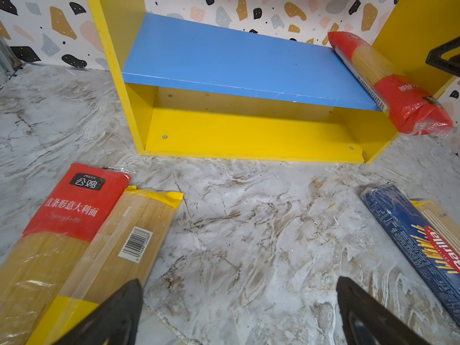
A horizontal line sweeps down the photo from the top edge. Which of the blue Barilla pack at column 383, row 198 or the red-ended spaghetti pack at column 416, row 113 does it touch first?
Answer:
the red-ended spaghetti pack
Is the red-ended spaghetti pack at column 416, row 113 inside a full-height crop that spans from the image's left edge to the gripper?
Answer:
no
